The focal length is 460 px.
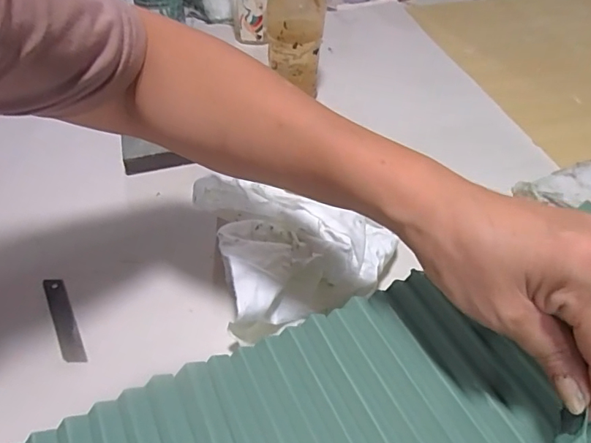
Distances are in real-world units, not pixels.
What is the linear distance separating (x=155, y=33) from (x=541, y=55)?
70.7 centimetres

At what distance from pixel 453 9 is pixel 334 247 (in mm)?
717

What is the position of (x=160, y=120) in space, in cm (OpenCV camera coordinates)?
(-8.4, -6.3, 28.7)

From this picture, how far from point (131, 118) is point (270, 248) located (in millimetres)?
153

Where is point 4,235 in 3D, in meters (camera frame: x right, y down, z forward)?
(-0.309, 0.015, 0.487)

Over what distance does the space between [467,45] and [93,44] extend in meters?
0.69

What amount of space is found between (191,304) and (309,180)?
21.6 cm

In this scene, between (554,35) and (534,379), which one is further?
(554,35)

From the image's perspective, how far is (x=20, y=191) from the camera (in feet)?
1.94

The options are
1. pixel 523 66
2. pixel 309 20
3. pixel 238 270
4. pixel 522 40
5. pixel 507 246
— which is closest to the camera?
pixel 507 246

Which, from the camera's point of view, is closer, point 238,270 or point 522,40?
point 238,270

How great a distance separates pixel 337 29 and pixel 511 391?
0.71 metres

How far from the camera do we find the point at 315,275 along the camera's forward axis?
1.264 feet

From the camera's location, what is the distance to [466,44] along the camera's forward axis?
2.548 ft

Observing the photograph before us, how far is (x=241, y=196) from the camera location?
1.490 feet

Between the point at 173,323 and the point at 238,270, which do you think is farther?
the point at 173,323

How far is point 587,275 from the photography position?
17.9 cm

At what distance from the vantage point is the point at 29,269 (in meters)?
0.46

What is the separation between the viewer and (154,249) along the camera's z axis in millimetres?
473

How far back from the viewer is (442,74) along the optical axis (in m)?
0.69

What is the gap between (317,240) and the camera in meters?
0.39

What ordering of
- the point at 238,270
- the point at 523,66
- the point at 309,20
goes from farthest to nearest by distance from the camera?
the point at 523,66 > the point at 309,20 > the point at 238,270

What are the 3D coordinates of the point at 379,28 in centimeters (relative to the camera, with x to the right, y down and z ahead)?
(14.7, -33.5, 79.6)
